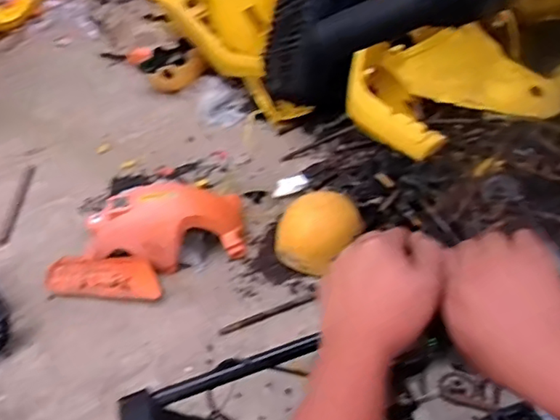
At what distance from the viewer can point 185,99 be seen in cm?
264.1

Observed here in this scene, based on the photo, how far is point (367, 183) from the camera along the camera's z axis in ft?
5.803

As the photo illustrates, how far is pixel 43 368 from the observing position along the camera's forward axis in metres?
1.546

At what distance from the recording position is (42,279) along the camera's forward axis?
1826 mm

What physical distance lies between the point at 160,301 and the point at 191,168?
673 mm

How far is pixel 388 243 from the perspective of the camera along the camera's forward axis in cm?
43.5

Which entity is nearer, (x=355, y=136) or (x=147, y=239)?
(x=147, y=239)

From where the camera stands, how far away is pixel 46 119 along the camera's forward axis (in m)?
2.652

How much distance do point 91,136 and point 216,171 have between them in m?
0.667

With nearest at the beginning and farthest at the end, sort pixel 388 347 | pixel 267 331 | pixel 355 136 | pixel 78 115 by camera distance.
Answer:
pixel 388 347 → pixel 267 331 → pixel 355 136 → pixel 78 115

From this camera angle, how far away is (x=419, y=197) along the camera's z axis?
1571 millimetres

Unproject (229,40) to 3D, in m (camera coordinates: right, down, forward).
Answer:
(-0.213, -0.737, 2.573)

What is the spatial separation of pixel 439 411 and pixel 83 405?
0.856 m

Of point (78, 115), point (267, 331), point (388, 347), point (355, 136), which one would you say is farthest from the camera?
point (78, 115)

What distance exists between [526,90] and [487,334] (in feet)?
6.234

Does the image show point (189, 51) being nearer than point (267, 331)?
No

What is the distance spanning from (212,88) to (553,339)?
235.4 cm

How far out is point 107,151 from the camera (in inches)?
93.38

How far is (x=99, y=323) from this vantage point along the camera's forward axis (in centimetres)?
164.4

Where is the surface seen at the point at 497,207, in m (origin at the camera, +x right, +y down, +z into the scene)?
(0.607, -0.003, 1.555)

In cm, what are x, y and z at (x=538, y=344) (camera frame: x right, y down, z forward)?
(17.7, 9.2, 37.4)

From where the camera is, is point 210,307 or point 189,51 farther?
point 189,51

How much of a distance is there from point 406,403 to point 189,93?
90.62 inches
